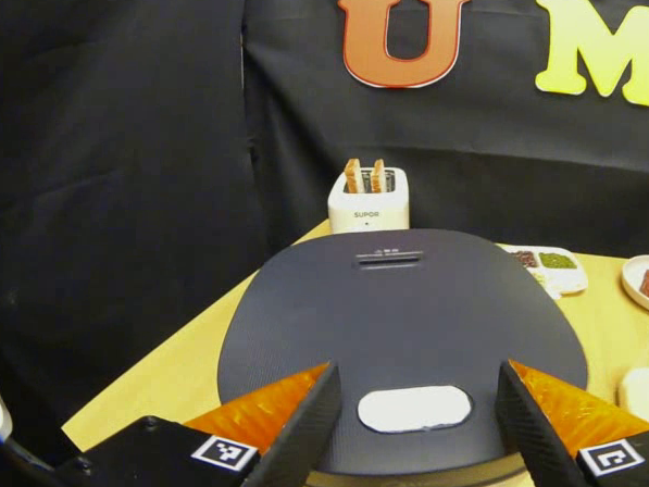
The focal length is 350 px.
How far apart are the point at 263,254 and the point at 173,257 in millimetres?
273

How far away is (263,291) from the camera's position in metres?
0.223

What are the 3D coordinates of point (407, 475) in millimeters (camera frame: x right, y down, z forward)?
(22, 103, 104)

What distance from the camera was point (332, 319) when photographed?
19.2 cm

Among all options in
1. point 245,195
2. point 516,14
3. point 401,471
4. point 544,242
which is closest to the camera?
point 401,471

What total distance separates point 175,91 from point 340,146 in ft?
1.420

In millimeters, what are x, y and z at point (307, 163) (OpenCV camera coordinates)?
(-50, -222, 849)

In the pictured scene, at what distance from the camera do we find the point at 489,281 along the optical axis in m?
0.198

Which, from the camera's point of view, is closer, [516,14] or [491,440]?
[491,440]

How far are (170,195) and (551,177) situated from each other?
85.9cm

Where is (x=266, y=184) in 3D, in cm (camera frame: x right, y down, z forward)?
(-16.0, -17.4, 91.2)

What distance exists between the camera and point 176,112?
70.8cm

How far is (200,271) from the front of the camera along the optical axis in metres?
0.871

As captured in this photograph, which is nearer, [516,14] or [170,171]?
[516,14]

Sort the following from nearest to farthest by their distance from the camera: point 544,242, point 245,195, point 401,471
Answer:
point 401,471, point 544,242, point 245,195

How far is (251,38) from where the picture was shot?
0.734m

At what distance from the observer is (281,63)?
0.739 metres

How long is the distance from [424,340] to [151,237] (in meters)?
0.766

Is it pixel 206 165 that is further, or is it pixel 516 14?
pixel 206 165

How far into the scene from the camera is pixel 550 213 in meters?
0.625

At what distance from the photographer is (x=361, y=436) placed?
12.4 cm

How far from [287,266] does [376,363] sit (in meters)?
0.112

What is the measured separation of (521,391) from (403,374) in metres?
0.059
